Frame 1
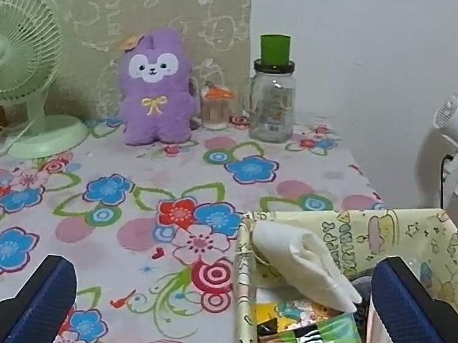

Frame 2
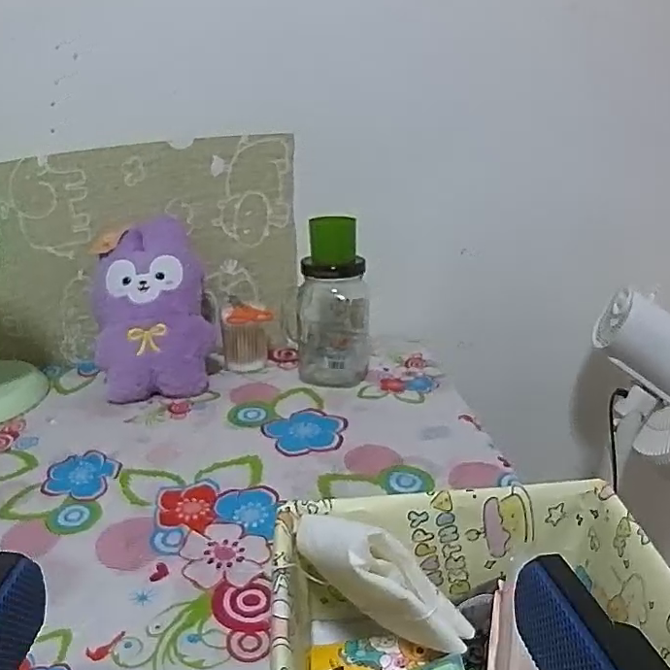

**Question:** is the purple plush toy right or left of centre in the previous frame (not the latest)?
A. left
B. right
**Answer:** A. left

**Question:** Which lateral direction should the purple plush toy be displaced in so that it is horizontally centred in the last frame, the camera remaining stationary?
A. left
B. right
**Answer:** B. right

